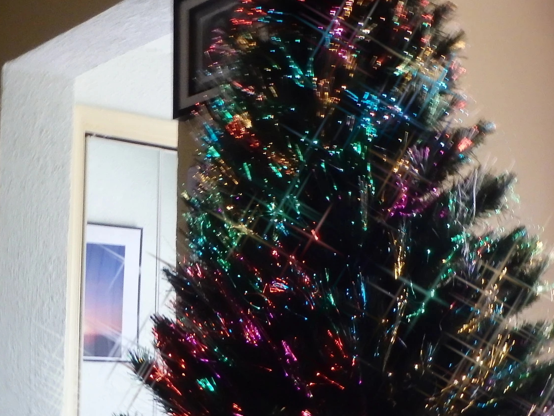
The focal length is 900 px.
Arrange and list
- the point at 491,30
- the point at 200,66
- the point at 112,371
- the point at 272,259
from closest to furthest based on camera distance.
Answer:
the point at 272,259 < the point at 200,66 < the point at 491,30 < the point at 112,371

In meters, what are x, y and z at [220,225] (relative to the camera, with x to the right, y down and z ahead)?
(-0.06, 0.02, 1.01)

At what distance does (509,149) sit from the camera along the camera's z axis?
2.06 meters

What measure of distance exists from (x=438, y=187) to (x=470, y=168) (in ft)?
0.21

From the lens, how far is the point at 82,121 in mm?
2817

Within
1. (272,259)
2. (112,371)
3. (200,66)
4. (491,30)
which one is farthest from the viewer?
(112,371)

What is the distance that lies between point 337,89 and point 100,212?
6.78ft

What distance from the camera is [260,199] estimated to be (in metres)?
0.96

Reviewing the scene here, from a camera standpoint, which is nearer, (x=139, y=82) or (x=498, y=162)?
(x=498, y=162)

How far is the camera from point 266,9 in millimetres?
1031

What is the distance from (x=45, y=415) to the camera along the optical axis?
2330mm

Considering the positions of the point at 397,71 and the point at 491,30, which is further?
the point at 491,30

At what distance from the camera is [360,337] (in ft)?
2.93

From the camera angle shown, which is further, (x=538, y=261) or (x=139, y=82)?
(x=139, y=82)

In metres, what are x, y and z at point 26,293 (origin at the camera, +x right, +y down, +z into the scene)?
(-0.66, 0.22, 2.34)

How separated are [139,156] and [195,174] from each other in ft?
6.45

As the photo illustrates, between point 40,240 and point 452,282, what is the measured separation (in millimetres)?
1658

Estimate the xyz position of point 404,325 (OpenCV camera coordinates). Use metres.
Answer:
(0.13, 0.12, 0.91)

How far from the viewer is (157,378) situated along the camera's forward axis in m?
1.00

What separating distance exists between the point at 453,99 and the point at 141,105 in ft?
6.83

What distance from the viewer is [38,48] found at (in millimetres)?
2289

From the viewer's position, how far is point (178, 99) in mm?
1780

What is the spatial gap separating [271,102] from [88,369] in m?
2.05
